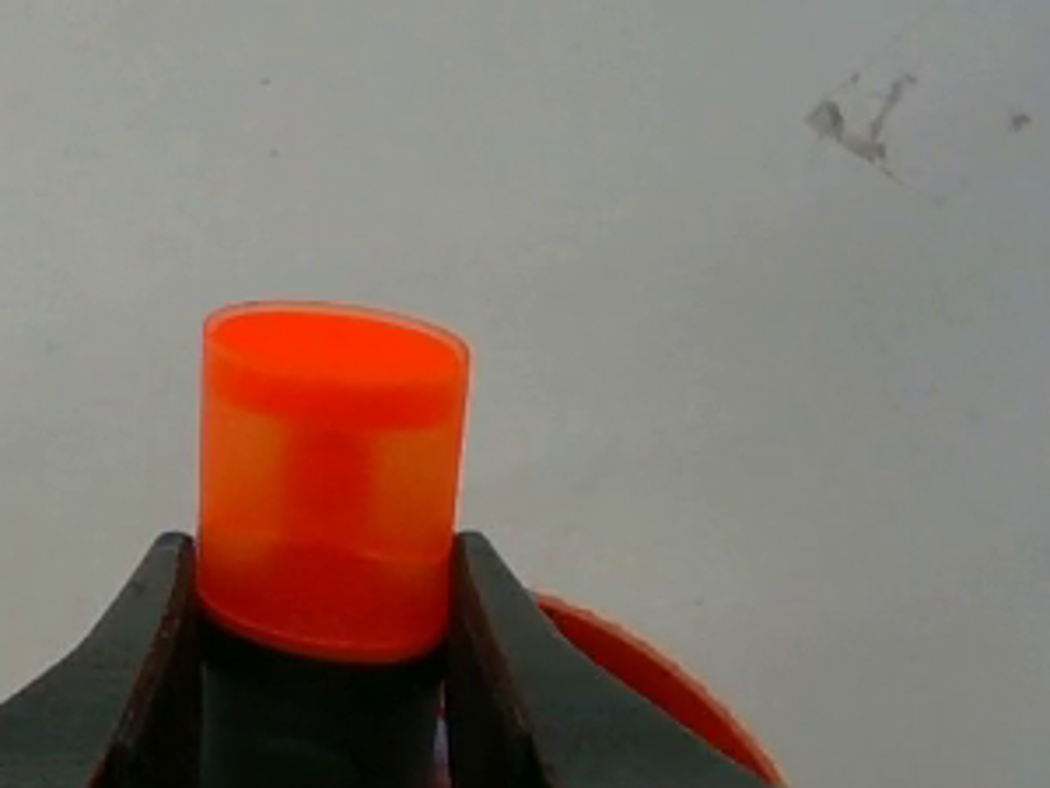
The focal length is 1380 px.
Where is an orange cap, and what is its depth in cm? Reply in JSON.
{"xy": [334, 408], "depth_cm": 12.6}
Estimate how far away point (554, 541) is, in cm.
35.0
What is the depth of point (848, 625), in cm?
34.2
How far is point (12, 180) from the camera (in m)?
0.39
